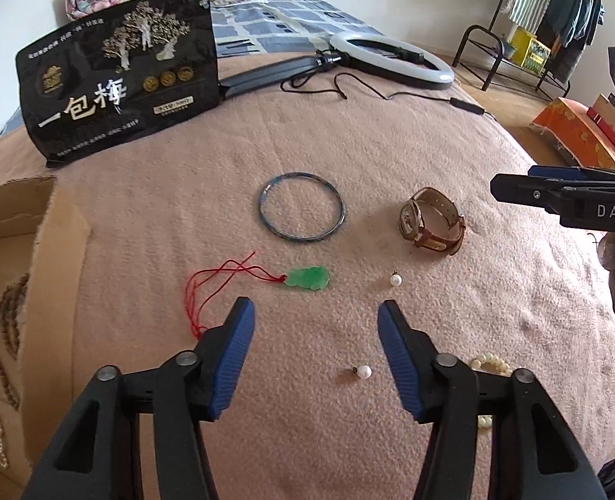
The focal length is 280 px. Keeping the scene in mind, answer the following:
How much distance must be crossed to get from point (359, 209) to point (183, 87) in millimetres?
228

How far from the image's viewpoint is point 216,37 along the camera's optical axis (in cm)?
46.6

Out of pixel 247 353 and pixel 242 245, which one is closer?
pixel 247 353

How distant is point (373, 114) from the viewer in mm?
316

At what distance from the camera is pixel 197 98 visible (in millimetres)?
266

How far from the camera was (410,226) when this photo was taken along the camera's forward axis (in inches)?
8.51

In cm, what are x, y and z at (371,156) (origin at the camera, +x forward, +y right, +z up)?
(27.0, 6.5, 9.5)

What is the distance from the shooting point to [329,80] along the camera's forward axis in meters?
0.353

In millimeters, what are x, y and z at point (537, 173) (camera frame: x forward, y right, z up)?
(179, 202, 64)

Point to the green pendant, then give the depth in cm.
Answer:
(307, 278), 19.4 cm

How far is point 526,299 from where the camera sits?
0.671 ft

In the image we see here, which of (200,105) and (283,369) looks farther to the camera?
(200,105)

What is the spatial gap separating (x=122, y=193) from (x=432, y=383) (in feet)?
0.870

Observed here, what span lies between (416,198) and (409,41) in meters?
1.890

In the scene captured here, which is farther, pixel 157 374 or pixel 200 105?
pixel 200 105

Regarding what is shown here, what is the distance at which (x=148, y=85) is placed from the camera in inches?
8.81

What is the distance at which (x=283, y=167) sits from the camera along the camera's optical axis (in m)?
0.246

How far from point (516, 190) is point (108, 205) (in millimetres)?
315

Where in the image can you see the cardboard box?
(61, 228)

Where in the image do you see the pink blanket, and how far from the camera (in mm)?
[358,137], 285 mm
